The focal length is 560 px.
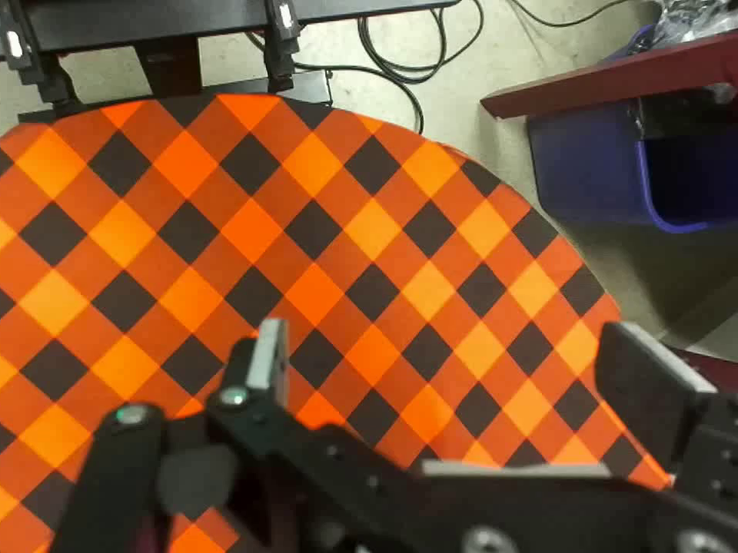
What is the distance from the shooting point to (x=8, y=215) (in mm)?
442

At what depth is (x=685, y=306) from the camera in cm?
148.5

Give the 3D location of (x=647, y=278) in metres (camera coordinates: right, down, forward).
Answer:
(0.692, 0.005, 1.452)

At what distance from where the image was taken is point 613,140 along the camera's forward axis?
1.048 m

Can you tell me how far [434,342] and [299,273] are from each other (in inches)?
5.67

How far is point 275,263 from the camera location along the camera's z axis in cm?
49.5

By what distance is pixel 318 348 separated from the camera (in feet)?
1.673

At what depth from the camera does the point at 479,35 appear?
1263 millimetres

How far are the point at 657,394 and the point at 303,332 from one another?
390 millimetres

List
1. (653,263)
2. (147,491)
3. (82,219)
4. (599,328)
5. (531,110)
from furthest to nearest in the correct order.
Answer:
(653,263)
(531,110)
(599,328)
(82,219)
(147,491)

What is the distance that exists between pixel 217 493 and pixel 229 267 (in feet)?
1.273

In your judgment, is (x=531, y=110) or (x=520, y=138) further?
(x=520, y=138)

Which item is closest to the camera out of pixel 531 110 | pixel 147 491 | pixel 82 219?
pixel 147 491

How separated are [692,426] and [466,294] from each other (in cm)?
41.4

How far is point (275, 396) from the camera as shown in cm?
12.5

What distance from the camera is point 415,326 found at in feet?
1.738

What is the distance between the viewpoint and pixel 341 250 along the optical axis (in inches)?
20.00

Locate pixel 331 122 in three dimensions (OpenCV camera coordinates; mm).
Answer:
(-33, -136, 498)

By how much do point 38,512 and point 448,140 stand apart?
1.053m

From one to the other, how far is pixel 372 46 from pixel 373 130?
2.583ft

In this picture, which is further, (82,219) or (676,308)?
(676,308)

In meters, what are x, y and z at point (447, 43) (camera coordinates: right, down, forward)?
(0.170, -0.510, 1.247)

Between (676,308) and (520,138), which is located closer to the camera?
(520,138)
